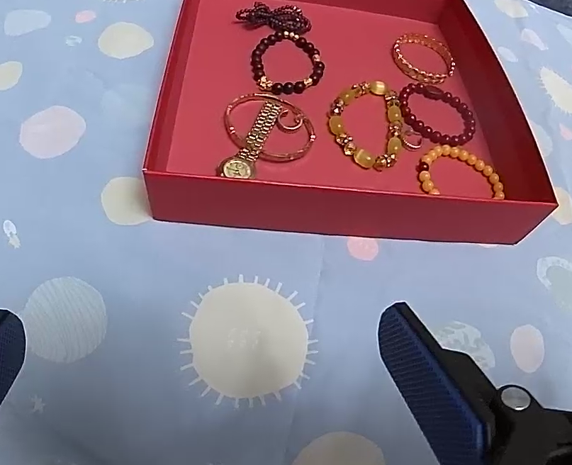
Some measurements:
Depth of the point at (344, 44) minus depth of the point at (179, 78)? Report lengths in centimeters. Approximately 6.8 centimetres
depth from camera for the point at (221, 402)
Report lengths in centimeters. Approximately 20.0 centimetres
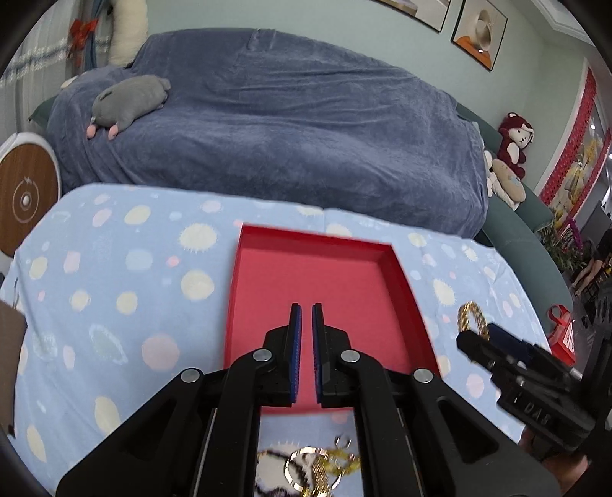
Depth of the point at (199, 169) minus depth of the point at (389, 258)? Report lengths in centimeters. Approximately 37.2 centimetres
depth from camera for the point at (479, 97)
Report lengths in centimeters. Approximately 123.7 centimetres
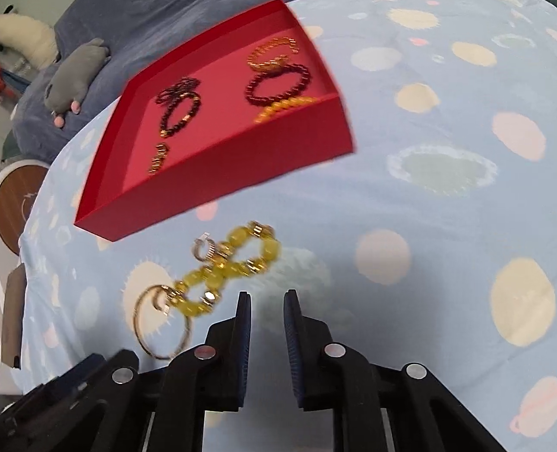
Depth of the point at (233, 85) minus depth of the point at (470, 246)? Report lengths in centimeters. Approximately 14.2 centimetres
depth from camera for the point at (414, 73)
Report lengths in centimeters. Approximately 17.5 centimetres
